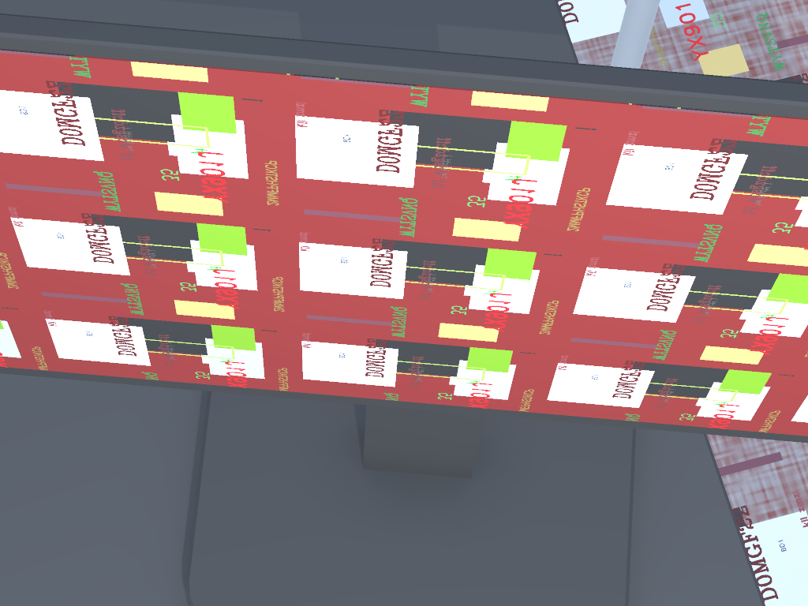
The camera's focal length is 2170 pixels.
Q1. Is the gap between the camera and the spot at column 274, row 237 smaller than 40 cm?
A1. no

Q2. Report the point-to-point distance between the spot at column 274, row 237 and the spot at column 521, row 544. Tell me briefly.
A2. Close to 34.2 cm.

Q3. How far into the scene is the spot at column 533, row 477, counting from the camera? Answer in a sentence.
A3. It's about 109.9 cm away.

Q4. What's the distance to the spot at column 279, row 479 from the camera position? Tell me briefly.
A4. Roughly 109.4 cm.

Q5. What distance is there between the spot at column 439, row 426 and the spot at column 279, row 479? Tell me briefly.
A5. Somewhere around 11.2 cm.

Q6. From the camera's point of view, is the spot at column 521, row 544 more than 70 cm away?
A6. yes

